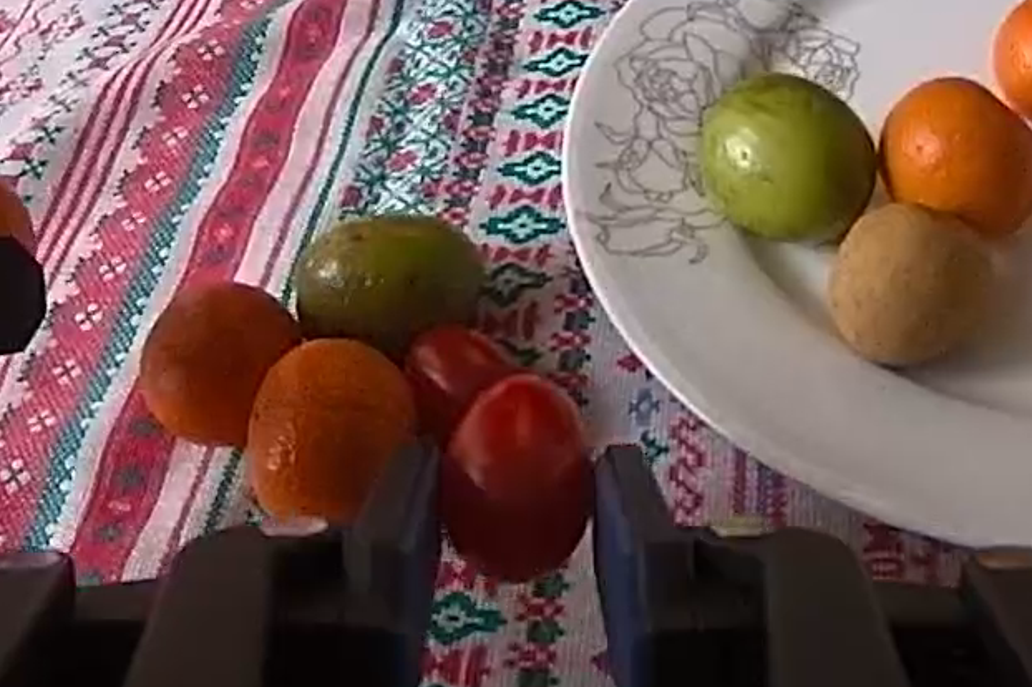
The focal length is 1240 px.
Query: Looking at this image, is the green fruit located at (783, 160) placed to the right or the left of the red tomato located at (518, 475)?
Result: Right.
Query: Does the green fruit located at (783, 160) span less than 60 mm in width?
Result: Yes.
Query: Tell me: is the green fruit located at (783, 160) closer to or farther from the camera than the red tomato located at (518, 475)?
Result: Farther.
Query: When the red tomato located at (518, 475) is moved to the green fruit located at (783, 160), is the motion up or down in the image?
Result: Up.
